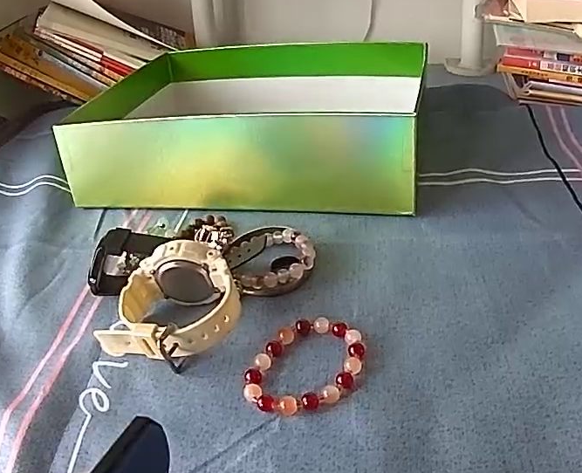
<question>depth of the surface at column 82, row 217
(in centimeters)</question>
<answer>Approximately 41.1 cm.</answer>
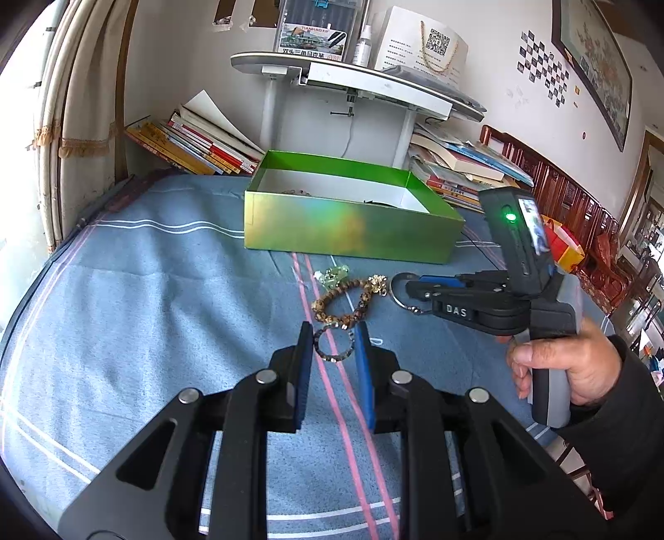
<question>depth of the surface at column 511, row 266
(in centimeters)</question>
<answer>Approximately 14.3 cm.</answer>
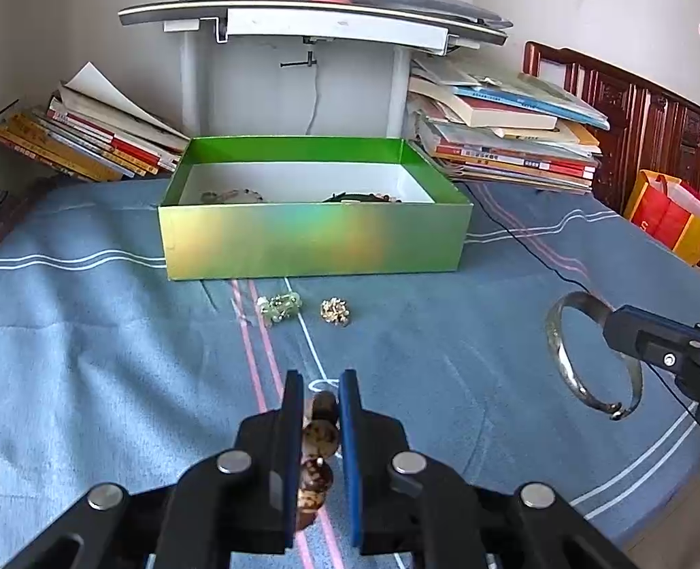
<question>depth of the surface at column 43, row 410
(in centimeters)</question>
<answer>Approximately 21.5 cm.</answer>
